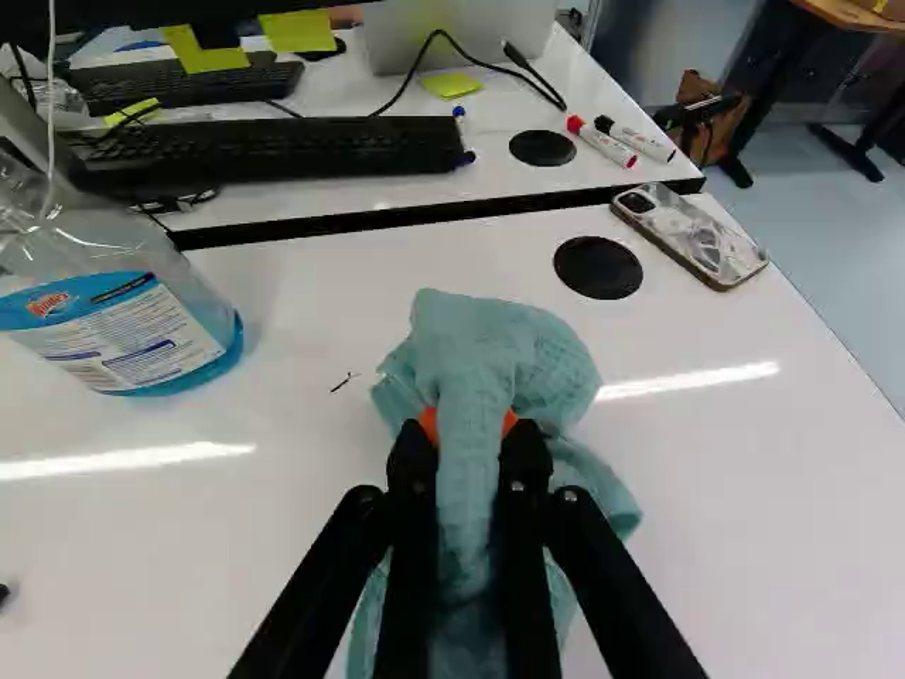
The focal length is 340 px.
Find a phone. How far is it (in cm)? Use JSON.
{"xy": [690, 234], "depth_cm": 36.2}
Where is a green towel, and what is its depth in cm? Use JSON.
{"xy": [488, 354], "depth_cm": 14.2}
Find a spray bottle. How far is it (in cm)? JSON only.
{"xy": [135, 318], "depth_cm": 20.5}
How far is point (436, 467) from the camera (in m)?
0.125
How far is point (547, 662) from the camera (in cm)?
7.7
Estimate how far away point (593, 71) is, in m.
0.595
